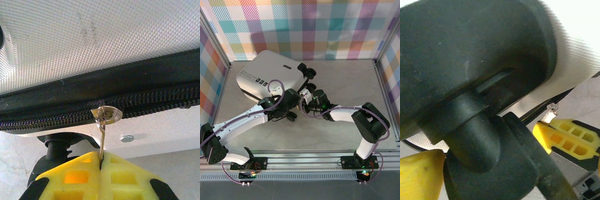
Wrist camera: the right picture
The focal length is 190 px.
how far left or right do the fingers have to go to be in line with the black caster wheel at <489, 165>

0.5 inches to the left.

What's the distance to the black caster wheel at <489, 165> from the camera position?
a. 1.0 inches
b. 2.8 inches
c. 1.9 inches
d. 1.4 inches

b.

